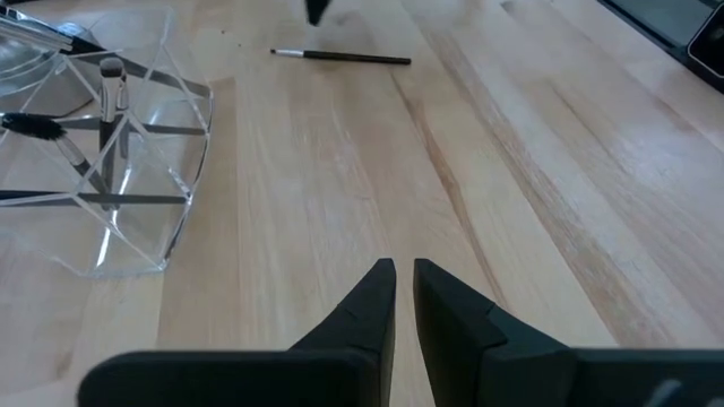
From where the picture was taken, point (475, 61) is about 13.1 in away.
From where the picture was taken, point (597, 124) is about 10.7 in away.
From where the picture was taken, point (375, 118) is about 11.7 in away.
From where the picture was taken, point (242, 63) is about 14.3 in away.
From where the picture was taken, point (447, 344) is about 2.9 in away.
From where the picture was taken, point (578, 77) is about 12.0 in away.
